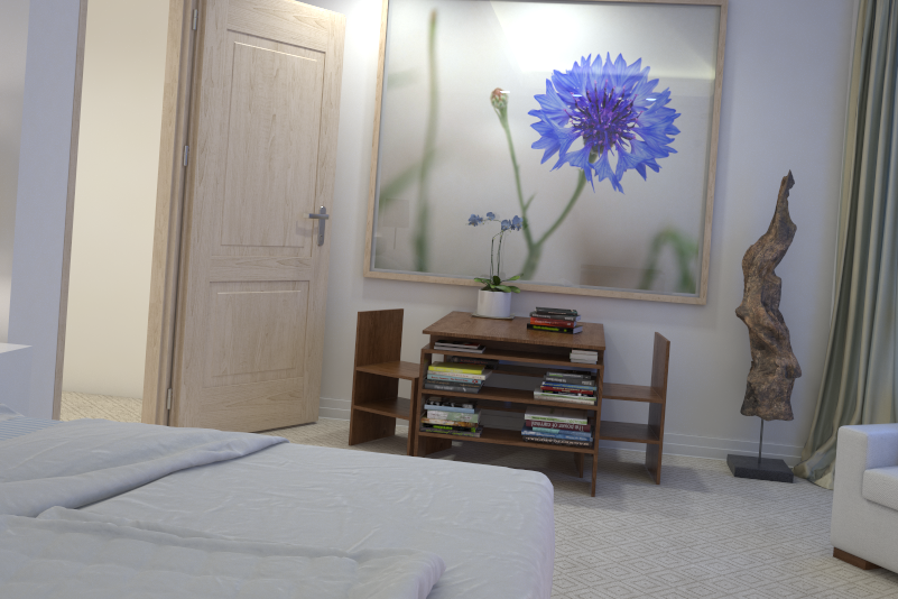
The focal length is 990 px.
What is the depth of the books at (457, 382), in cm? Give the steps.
Endpoints: (424, 381), (483, 385)
True span ≈ 24.7 cm
Span in the image = √((483 − 424)² + (385 − 381)²) = 59 px
Distance from the camera = focal length × true span ÷ span in the image = 990 × 24.7 ÷ 59 = 414.5 cm
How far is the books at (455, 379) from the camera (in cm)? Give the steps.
Endpoints: (426, 377), (483, 380)
True span ≈ 23.8 cm
Span in the image = √((483 − 426)² + (380 − 377)²) = 57 px
Distance from the camera = focal length × true span ÷ span in the image = 990 × 23.8 ÷ 57 = 413.4 cm
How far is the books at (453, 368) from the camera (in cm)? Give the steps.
Endpoints: (428, 368), (483, 370)
True span ≈ 23.1 cm
Span in the image = √((483 − 428)² + (370 − 368)²) = 55 px
Distance from the camera = focal length × true span ÷ span in the image = 990 × 23.1 ÷ 55 = 415.8 cm
